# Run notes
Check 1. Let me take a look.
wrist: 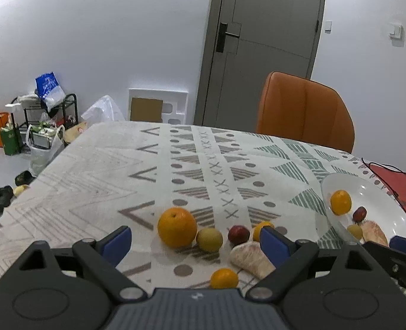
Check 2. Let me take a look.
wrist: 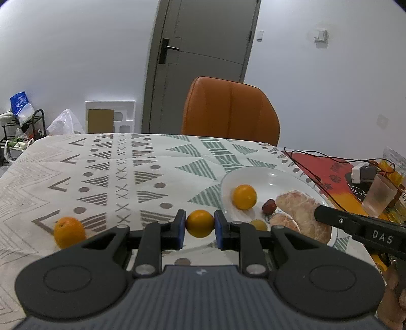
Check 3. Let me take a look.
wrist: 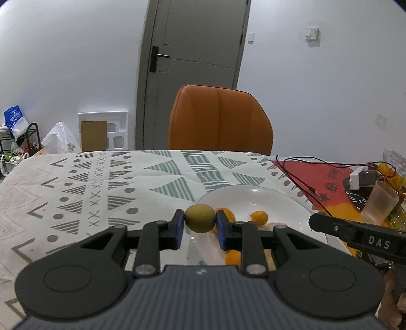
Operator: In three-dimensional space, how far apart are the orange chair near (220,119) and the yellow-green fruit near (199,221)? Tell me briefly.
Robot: Around 68.8 cm, point to point.
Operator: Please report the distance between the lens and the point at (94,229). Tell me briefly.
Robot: Roughly 22.5 cm.
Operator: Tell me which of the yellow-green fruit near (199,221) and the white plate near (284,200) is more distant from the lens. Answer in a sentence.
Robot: The white plate is more distant.
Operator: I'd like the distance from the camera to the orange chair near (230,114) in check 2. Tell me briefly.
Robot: About 80.0 cm.
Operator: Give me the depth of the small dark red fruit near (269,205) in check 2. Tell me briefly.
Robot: Maybe 27.8 cm.
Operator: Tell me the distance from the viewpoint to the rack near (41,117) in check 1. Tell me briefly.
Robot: Looks like 142.5 cm.
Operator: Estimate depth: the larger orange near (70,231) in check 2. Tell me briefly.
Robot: Somewhere near 16.1 cm.
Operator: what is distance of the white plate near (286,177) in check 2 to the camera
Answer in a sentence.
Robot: That's 34.3 cm.
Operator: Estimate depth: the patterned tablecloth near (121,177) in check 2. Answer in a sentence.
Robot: Its depth is about 30.1 cm.
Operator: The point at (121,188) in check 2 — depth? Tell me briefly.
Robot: 27.8 cm, roughly.
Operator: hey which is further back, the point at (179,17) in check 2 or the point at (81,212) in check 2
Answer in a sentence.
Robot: The point at (179,17) in check 2 sits farther back.
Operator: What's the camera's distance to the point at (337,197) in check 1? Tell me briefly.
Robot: 28.9 cm or so.
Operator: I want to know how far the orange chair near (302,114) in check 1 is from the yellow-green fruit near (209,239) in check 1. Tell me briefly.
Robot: Looks like 74.3 cm.
